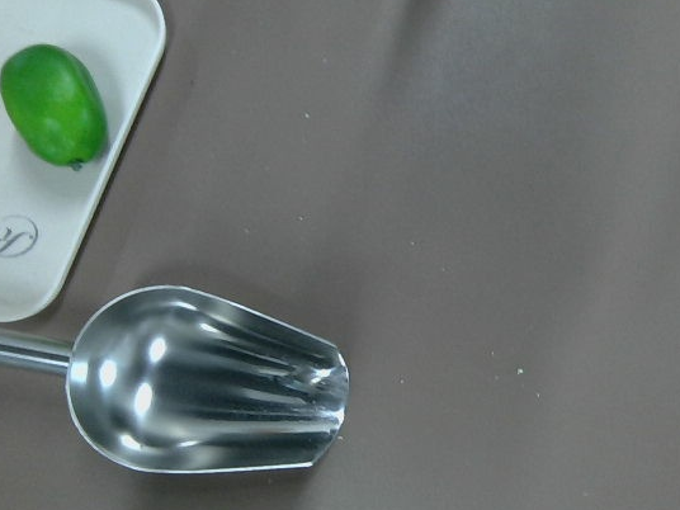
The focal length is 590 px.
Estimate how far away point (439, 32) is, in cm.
36.9
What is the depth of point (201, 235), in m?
0.357
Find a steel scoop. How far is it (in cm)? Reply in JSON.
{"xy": [206, 381], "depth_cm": 33.4}
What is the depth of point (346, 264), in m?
0.357
